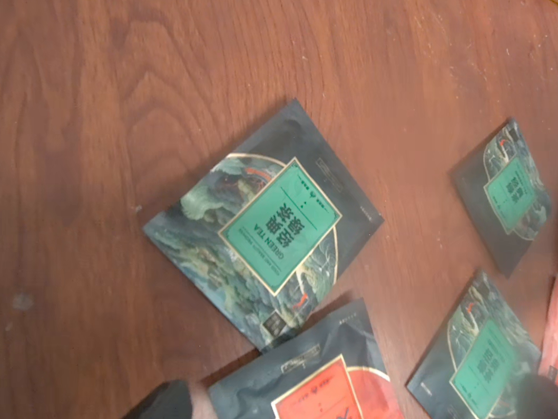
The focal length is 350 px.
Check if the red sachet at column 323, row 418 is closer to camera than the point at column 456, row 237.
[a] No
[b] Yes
b
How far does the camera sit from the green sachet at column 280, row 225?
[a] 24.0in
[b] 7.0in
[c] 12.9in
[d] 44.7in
b
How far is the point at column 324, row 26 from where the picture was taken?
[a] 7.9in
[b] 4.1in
a
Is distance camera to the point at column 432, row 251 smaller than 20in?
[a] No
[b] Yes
b
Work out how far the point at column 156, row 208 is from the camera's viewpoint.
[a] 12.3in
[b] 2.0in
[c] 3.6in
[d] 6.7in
d
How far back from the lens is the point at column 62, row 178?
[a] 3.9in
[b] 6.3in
b
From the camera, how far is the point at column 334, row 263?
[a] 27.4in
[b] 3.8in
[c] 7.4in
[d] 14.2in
c
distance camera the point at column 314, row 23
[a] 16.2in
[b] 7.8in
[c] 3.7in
b
